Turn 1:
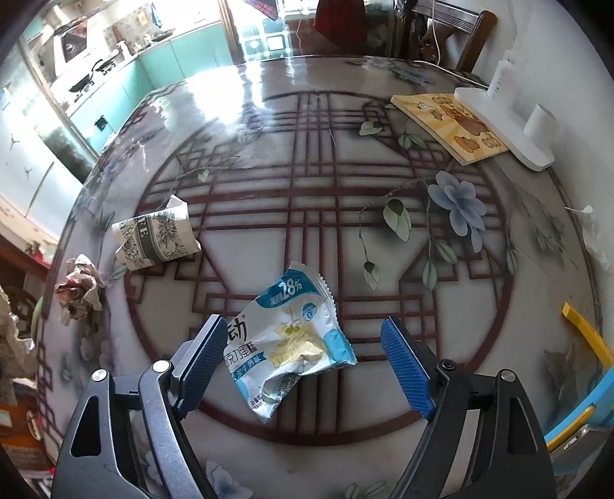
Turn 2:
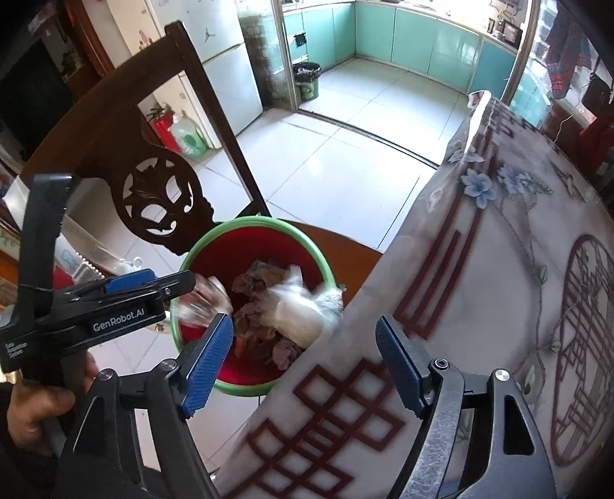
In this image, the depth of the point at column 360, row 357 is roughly 183 mm.
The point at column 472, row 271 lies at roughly 199 mm from the camera.
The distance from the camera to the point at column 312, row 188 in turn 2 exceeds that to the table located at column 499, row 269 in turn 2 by 998 mm.
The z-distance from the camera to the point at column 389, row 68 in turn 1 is 348 mm.
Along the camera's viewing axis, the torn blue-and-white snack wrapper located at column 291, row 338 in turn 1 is 156 mm out.
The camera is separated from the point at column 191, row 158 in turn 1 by 268 mm.
